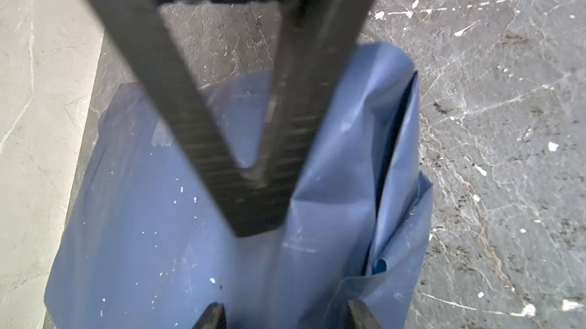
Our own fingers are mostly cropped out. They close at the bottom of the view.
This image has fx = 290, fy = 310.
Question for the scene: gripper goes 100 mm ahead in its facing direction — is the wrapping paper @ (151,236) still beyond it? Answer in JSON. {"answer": false}
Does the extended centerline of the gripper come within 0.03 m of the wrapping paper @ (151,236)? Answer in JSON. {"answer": false}
